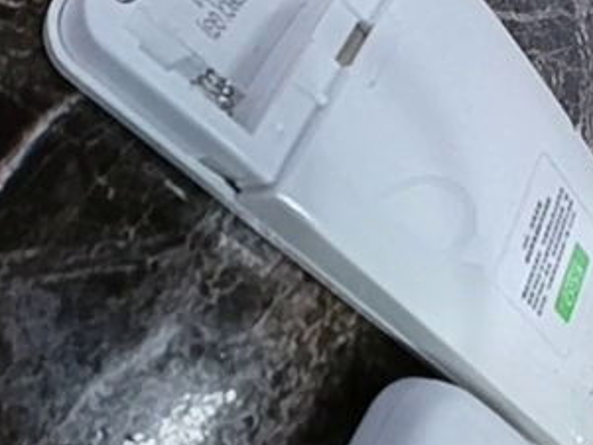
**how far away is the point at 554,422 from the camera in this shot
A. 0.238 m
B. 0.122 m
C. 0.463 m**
B

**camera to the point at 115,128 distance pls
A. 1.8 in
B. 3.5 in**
B

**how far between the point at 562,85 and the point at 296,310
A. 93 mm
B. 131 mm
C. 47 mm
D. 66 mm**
A

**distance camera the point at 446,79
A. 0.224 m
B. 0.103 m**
B

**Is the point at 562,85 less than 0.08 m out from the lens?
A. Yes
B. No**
B

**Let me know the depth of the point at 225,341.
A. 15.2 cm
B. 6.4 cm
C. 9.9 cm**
C

